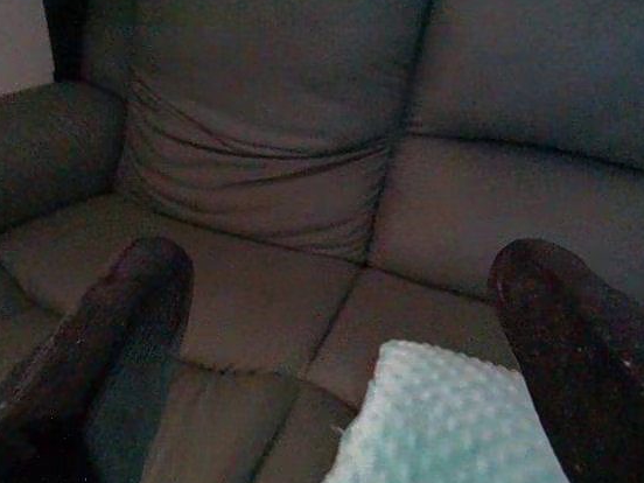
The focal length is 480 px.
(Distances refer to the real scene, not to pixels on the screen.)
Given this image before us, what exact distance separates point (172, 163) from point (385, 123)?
15.44 inches

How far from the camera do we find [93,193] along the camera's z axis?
2.991 feet

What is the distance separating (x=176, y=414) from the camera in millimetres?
518

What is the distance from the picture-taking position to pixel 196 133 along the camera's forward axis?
83.5cm

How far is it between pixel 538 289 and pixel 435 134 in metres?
0.744

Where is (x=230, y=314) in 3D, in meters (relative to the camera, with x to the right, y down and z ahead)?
(-0.130, 0.104, 0.671)

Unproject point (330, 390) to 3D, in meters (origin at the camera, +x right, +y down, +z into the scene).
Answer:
(0.010, 0.183, 0.586)

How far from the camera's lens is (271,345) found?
0.633 meters

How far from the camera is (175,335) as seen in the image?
93 millimetres

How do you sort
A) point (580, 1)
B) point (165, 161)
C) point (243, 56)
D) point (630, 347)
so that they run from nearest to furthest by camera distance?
1. point (630, 347)
2. point (580, 1)
3. point (243, 56)
4. point (165, 161)

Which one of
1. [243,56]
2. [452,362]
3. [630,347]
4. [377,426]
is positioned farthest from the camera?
[243,56]

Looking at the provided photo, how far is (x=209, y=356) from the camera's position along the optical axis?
0.608 m

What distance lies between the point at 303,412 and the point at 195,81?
0.582m

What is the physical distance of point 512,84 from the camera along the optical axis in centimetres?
69.9

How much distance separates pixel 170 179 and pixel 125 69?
0.825ft

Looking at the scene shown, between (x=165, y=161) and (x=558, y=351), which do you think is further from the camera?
(x=165, y=161)

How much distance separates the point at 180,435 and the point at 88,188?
1.930 ft

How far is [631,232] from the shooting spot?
0.699 meters

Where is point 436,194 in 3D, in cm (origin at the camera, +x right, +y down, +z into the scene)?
(18.9, -7.8, 78.2)

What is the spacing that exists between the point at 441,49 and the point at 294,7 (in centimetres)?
23.8

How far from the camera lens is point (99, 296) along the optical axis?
0.074 m

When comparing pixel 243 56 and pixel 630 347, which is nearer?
pixel 630 347

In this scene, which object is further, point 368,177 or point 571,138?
point 368,177
